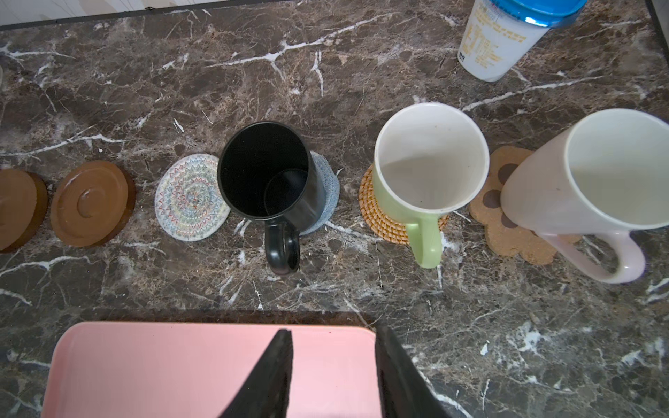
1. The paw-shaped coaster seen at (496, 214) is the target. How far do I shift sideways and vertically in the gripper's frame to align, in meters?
0.180 meters right / 0.035 meters down
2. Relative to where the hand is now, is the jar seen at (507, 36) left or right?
right
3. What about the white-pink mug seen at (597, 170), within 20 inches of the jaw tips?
yes
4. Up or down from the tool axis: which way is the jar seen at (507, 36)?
up
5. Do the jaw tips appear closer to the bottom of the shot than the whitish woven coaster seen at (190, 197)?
yes
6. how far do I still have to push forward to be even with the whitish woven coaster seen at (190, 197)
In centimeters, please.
21.0 centimeters
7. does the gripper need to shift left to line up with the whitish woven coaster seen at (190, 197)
yes
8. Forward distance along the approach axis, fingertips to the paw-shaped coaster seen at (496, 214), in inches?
6.7 inches
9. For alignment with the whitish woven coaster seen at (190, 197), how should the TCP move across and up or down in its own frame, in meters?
0.186 meters left / 0.035 meters down
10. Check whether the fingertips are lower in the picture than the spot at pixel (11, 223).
yes
